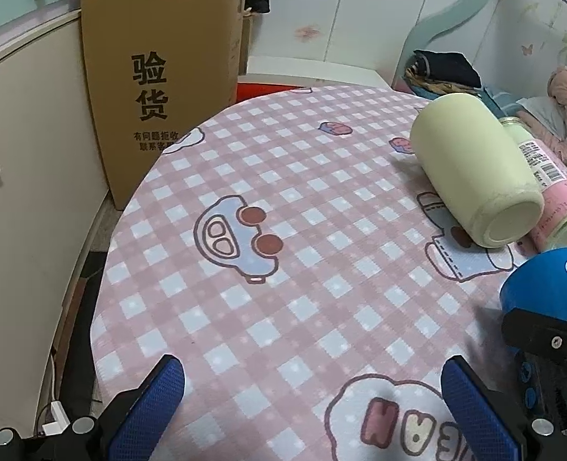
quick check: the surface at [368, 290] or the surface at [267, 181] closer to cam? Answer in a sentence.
The surface at [368, 290] is closest.
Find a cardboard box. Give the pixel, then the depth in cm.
[163, 99], 87.4 centimetres
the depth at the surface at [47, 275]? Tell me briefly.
Approximately 72.6 centimetres.
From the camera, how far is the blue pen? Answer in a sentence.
I can't answer that: there isn't a blue pen in the photo.
